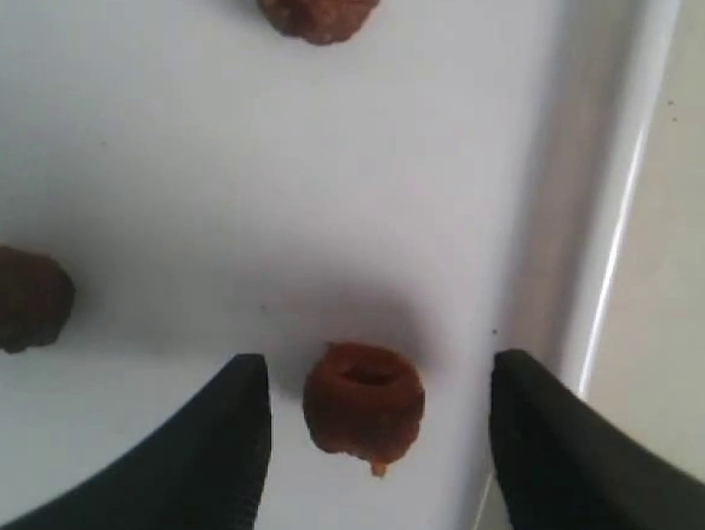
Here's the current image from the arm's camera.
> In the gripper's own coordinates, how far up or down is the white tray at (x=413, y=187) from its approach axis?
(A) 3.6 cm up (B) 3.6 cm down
A
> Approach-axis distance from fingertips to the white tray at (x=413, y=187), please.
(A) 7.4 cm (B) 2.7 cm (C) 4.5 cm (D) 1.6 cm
B
